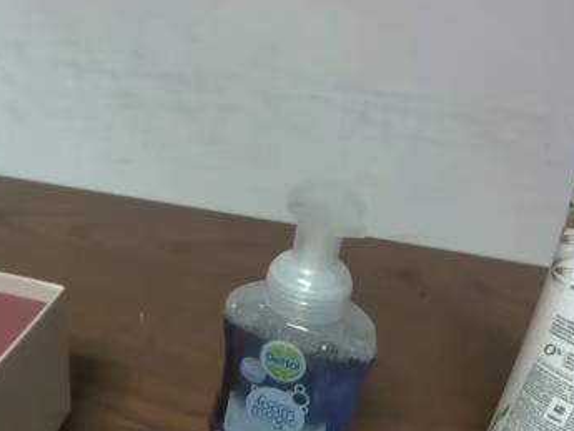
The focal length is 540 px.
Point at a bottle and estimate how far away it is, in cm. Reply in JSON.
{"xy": [301, 335], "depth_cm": 25.8}
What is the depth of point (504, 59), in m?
0.493
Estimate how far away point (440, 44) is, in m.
0.499
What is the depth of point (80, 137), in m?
0.622
